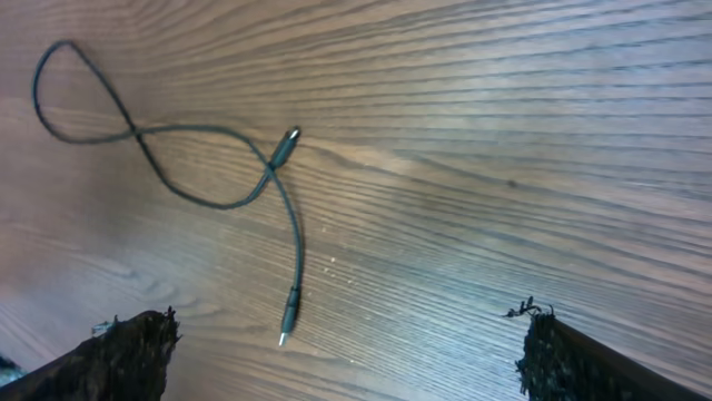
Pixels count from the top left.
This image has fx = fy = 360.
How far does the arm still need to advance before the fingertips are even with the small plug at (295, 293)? Roughly 15.1cm.
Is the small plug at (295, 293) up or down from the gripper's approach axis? Down.
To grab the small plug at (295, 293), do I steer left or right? Left.
